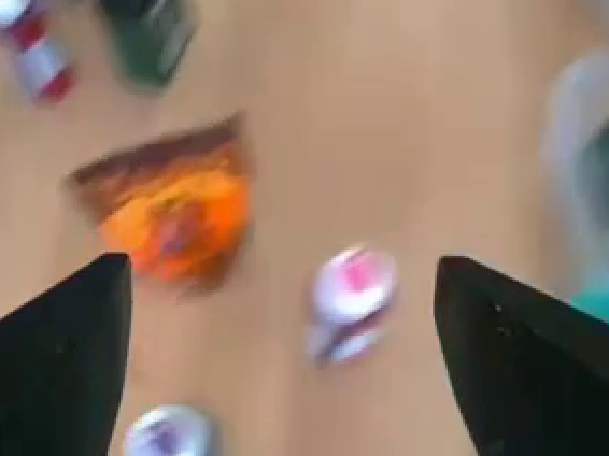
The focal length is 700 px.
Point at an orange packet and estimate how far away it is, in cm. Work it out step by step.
Pixel: (164, 192)
Endpoints: (103, 234), (248, 191)
Size in the image = √((248 − 103)² + (234 − 191)²) = 151 px
Physical size ≈ 7.4 cm
Distance = focal length × physical size / size in the image = 700 × 7.4 / 151 = 34.3 cm
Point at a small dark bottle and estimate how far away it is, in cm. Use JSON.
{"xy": [145, 3], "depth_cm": 39.5}
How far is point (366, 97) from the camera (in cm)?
44.7
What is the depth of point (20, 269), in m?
0.414
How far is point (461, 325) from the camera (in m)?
0.096
